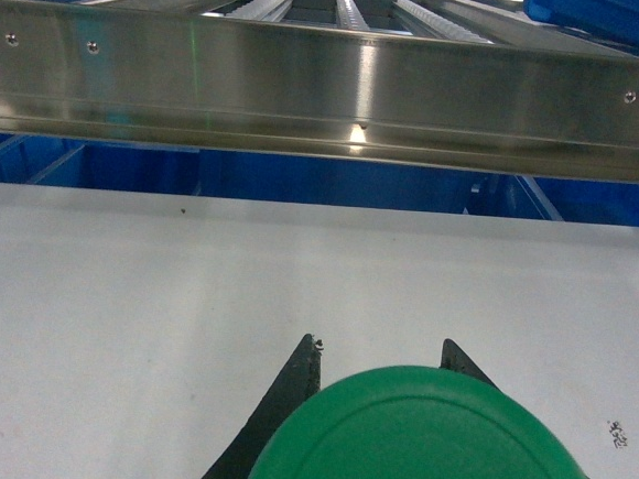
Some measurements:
### Find the depth of the green button at pixel x=411, y=442. Reply in plain English.
Estimated at 64 mm.

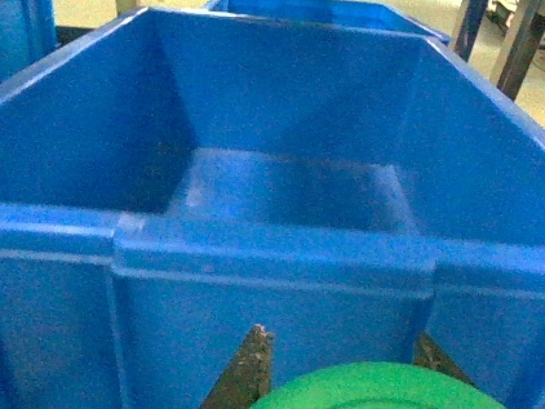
### Find the depth of the spot at pixel x=460, y=290. Reply in plain English.
Estimated at 199 mm.

